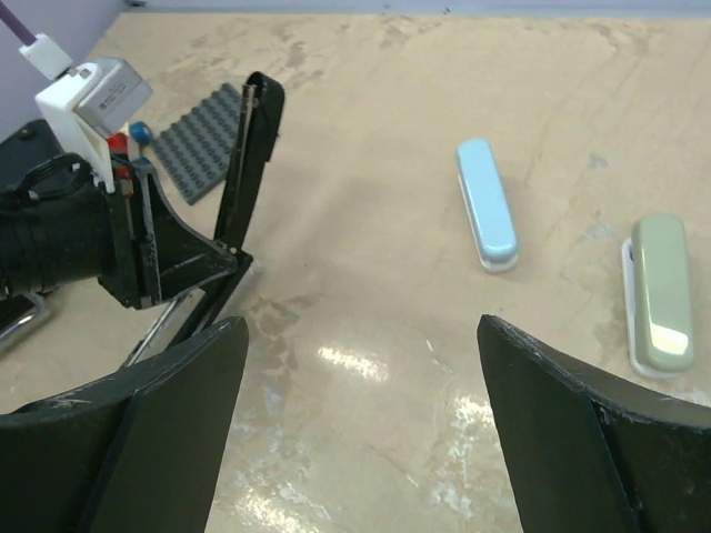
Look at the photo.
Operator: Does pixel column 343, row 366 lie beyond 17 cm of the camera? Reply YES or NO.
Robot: YES
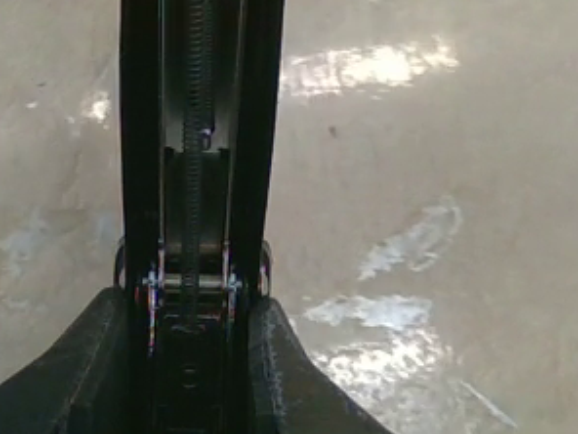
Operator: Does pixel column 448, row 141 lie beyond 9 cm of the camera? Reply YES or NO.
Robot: YES
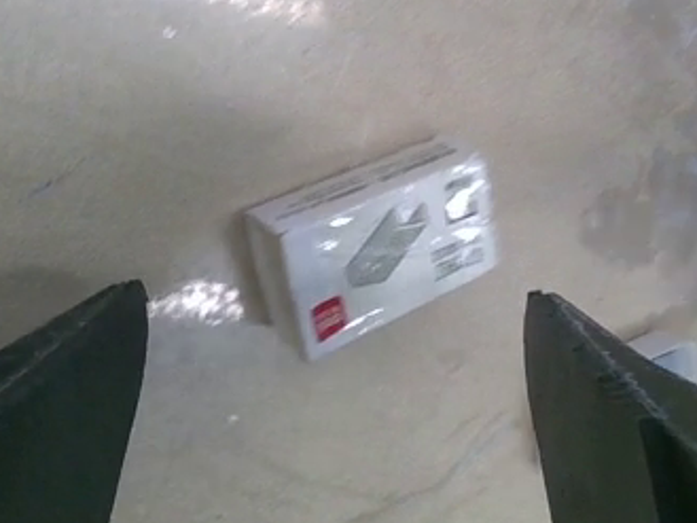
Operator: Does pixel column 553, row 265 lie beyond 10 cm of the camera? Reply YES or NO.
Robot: YES
